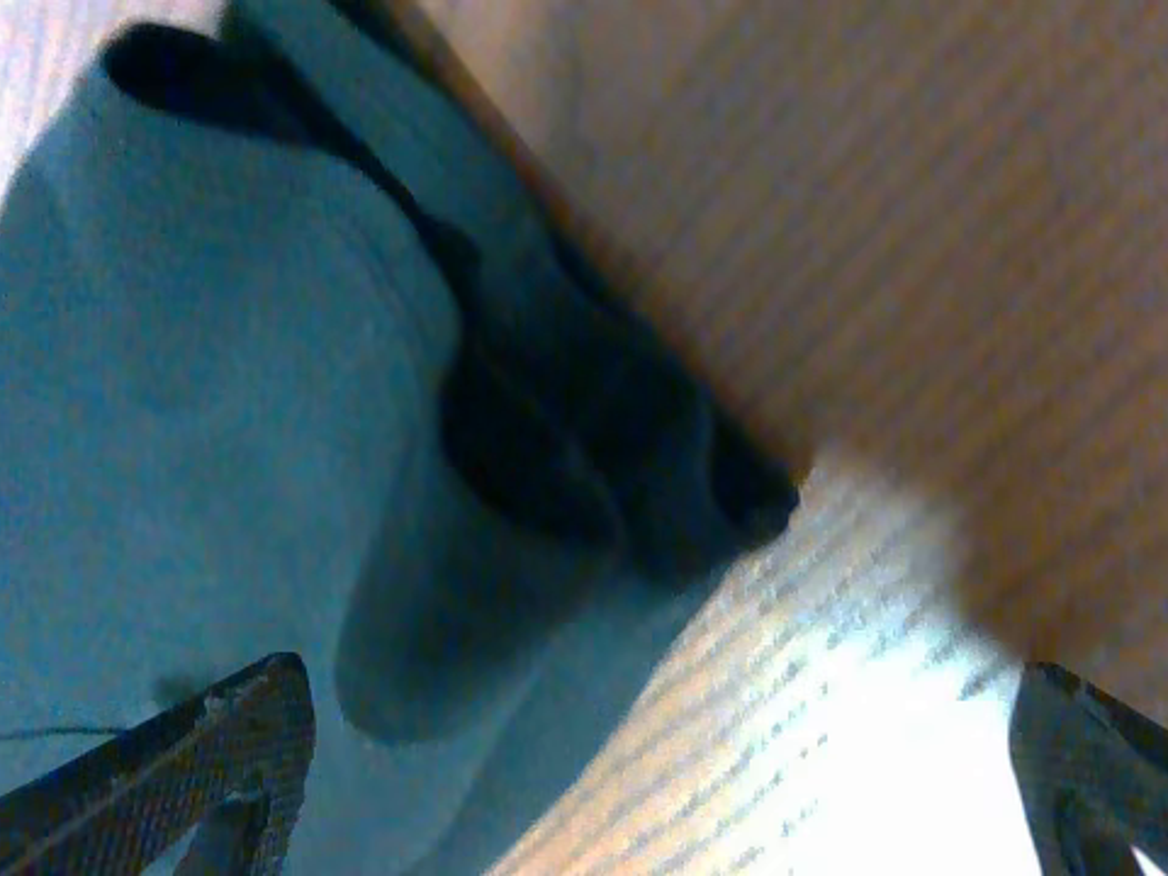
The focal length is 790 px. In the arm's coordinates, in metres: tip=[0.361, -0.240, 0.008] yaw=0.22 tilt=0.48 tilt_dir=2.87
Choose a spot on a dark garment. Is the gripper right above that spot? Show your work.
Dark garment: at (334, 441)
Spot straight below the gripper: (725, 650)
Offset right in the picture ≈ -0.070 m
Offset up in the picture ≈ 0.025 m
Picture right, in the arm's axes = (cos(yaw), sin(yaw)) = (cos(0.22), sin(0.22)) = (0.976, 0.218)
Picture up, in the arm's axes = (-sin(yaw), cos(yaw)) = (-0.218, 0.976)
Move = offset right × picture right + offset up × picture up = -0.070 × (0.976, 0.218) + 0.025 × (-0.218, 0.976) = (-0.074, 0.009) m
Target = tip + move = (0.361, -0.240) + (-0.074, 0.009) = (0.287, -0.231) m
Length of the move = √((-0.074)² + 0.009²) = 0.075 m
Lined up (within 0.02 m)? 0.075 ≥ 0.02, so no
